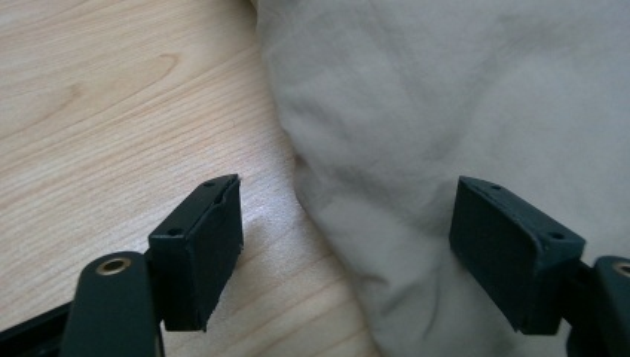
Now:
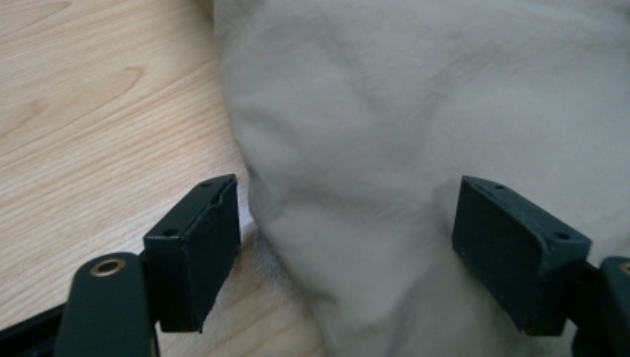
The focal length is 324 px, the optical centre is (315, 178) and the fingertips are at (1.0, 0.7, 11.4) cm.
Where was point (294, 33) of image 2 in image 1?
[342, 20]
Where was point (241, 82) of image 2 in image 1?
[288, 71]
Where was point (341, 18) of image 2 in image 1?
[389, 3]
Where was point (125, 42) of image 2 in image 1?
[161, 29]
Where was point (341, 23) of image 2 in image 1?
[389, 7]
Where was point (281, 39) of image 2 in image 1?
[329, 27]
